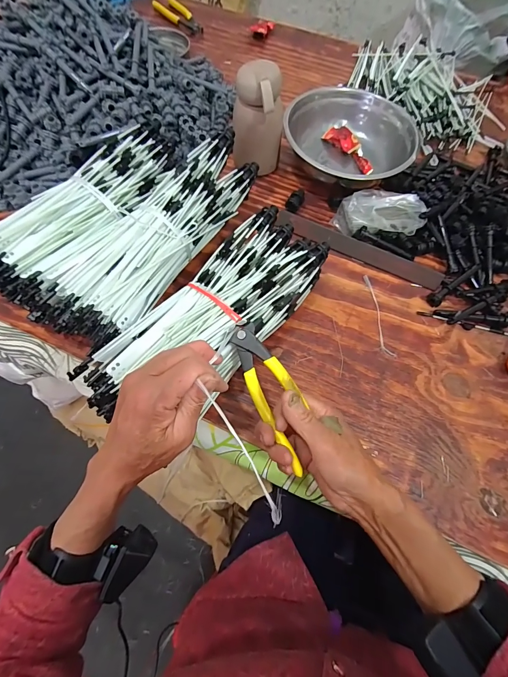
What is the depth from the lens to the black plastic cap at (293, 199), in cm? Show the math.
Edges: (302, 189), (289, 211)
True size parallel to the image plane ≈ 4.3 cm
Apparent size = √((302 − 289)² + (211 − 189)²) = 26 px
Focal length ≈ 320 px
Distance from the camera = focal length × true size / apparent size = 320 × 4.3 / 26 = 52.9 cm
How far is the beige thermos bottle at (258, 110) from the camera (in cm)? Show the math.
Edges: (259, 59), (259, 175)
True size parallel to the image plane ≈ 18.2 cm
Apparent size = 175 − 59 = 116 px
Distance from the camera = focal length × true size / apparent size = 320 × 18.2 / 116 = 50.2 cm
